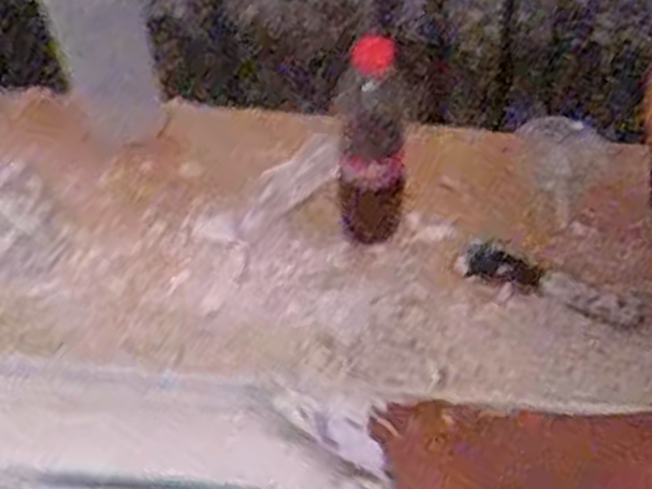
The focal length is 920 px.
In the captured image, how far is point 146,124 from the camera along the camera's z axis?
3.256ft

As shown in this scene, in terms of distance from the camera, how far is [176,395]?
2.431 feet

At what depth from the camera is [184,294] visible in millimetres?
868

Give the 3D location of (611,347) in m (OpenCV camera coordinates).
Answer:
(0.258, 0.093, 0.810)

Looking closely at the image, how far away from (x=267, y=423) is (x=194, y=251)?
0.800ft

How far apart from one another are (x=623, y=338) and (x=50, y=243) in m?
0.539

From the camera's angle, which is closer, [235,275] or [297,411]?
[297,411]

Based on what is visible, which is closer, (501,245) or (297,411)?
(297,411)

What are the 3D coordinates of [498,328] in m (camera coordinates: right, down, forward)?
(0.157, 0.076, 0.824)

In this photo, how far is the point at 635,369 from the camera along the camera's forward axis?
79.9 cm

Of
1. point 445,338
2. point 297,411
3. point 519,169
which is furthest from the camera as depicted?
point 519,169

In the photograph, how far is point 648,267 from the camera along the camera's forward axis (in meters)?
0.864

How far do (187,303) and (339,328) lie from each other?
143 mm

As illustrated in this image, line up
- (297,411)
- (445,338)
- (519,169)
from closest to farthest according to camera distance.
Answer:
(297,411) → (445,338) → (519,169)

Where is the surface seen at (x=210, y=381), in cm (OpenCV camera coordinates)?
(-8.9, 10.6, 73.5)

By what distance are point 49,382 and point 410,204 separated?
362 mm

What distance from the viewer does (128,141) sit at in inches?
38.72

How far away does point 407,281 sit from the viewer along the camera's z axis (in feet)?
2.856

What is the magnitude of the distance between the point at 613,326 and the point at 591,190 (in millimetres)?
153

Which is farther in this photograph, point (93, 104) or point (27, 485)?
point (93, 104)

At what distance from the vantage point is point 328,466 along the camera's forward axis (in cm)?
67.3

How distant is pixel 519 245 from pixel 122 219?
39.1 cm

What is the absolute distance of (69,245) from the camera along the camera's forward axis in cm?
89.8
